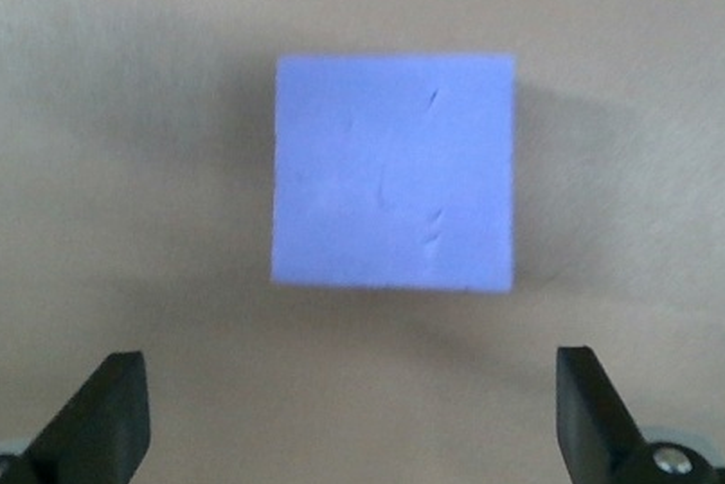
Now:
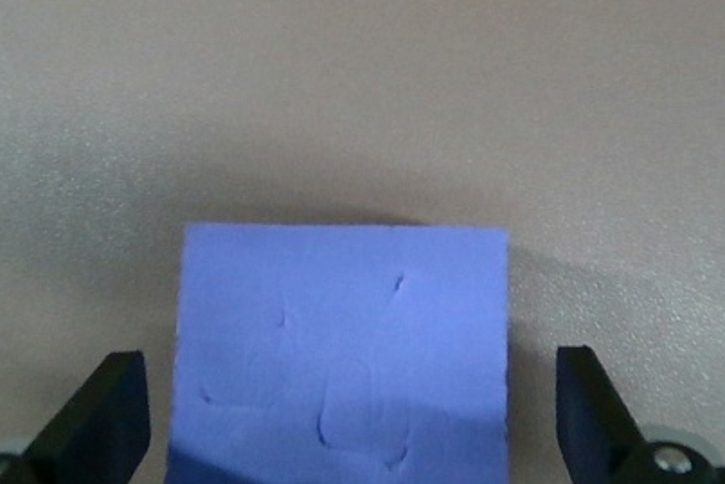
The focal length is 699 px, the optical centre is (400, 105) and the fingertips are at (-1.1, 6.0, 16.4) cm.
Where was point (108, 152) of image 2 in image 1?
[197, 13]
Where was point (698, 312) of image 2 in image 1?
[671, 132]
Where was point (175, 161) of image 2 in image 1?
[252, 19]
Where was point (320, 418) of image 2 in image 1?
[380, 187]
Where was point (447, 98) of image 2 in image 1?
out of view
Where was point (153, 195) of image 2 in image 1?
[236, 46]
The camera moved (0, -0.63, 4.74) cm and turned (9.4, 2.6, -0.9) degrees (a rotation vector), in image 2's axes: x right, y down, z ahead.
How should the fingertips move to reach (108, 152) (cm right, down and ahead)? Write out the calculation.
In image 1: (197, 13)
Lens distortion: small
Without the rotation = (197, 13) rotated by (-9.4, -2.6, 0.9) degrees = (165, 124)
Shift in x = 165 − 108 = 57 px
Pixels from centre = 165 − 400 = -235 px
Depth = (focal length × move right − pixels from centre × move ahead) / shift = (699 × 0 − (-235) × 4.74) / 57 = (0 − (-1113.9)) / 57 = 1113.9 / 57 = 19.5 cm
Right of the camera = (x − centre x) × depth / focal length = (108 − 400) × 19.5 / 699 = -8.1 cm
Down from the camera = (y − centre y) × depth / focal length = (152 − 105) × 19.5 / 699 = 1.3 cm
Offset = (right, down, depth) − fingertips = (-8.1, 1.3, 19.5) − (-1.1, 6.0, 16.4) = (-7.0, -4.7, 3.1) cm
Would closing now pinch that exact spot? no
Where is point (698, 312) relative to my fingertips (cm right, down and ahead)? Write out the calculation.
In image 1: (671, 132)
Lens distortion: small
Without the rotation = (671, 132) rotated by (-9.4, -2.6, 0.9) degrees = (639, 251)
Shift in y = 251 − 312 = -61 px
Pixels from centre = 251 − 105 = 146 px
Depth = (focal length × move down − pixels from centre × move ahead) / shift = (699 × (-0.63) − 146 × 4.74) / (-61) = (-440.37 − 692.04) / (-61) = -1132.41 / (-61) = 18.6 cm
Right of the camera = (x − centre x) × depth / focal length = (698 − 400) × 18.6 / 699 = 7.9 cm
Down from the camera = (y − centre y) × depth / focal length = (312 − 105) × 18.6 / 699 = 5.5 cm
Offset = (right, down, depth) − fingertips = (7.9, 5.5, 18.6) − (-1.1, 6.0, 16.4) = (9.0, -0.5, 2.2) cm
Would closing now pinch that exact spot? no
